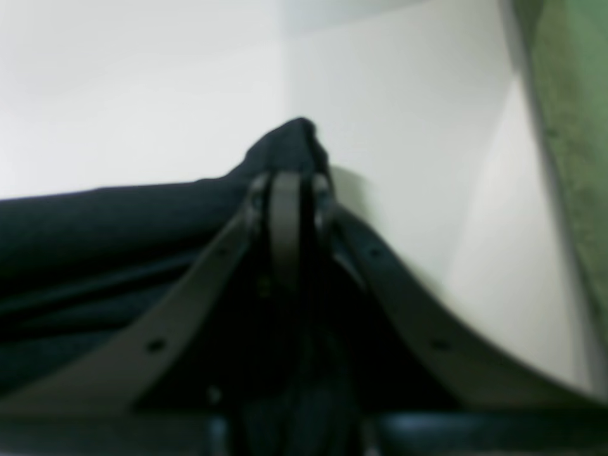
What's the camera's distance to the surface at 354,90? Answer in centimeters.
19.0 cm.
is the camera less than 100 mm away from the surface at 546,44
No.
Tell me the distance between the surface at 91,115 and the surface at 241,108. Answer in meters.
0.069 m.
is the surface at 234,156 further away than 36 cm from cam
No.
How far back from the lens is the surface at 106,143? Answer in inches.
6.2 in.
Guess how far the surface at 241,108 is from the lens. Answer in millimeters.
175 mm.
